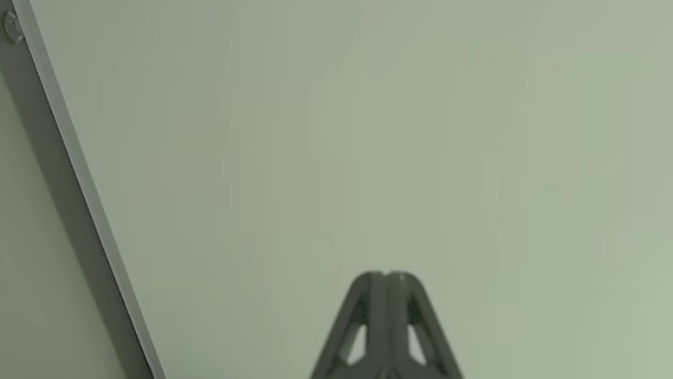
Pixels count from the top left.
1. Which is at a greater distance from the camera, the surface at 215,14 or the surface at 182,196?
the surface at 182,196
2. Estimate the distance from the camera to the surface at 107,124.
71.0 cm
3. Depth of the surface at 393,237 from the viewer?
73.4 cm
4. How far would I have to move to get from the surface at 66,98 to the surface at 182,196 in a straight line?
17.0 cm
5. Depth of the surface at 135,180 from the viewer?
74.2 cm
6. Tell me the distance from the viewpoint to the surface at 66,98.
70.0 cm
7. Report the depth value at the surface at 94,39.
66.3 cm
